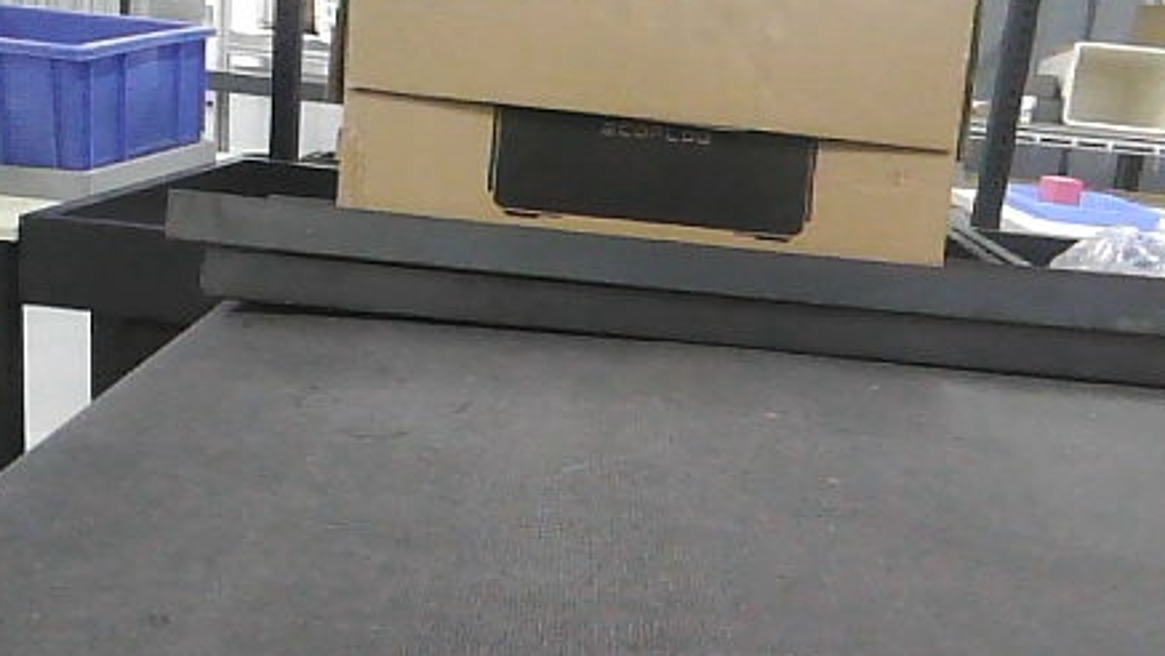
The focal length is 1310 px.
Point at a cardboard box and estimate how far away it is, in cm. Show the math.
Location: (654, 60)
Endpoints: (342, 58), (963, 122)
Apparent size = √((963 - 342)² + (122 - 58)²) = 624 px
Actual size ≈ 45.2 cm
Depth = focal length × actual size / apparent size = 1310 × 45.2 / 624 = 94.9 cm
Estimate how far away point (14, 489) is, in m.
0.609
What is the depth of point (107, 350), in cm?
132.3
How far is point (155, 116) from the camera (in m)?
1.590
